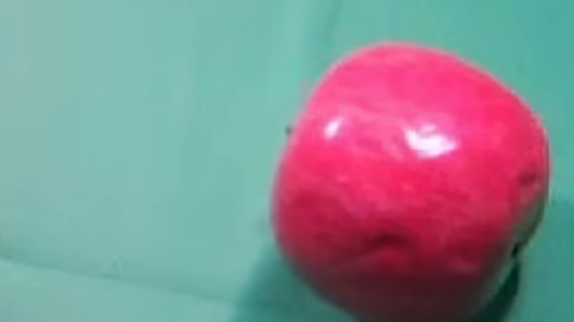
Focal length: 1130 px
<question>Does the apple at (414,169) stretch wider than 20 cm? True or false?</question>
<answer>false</answer>
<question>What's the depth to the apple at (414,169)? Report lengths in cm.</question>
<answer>29.5 cm or so.</answer>
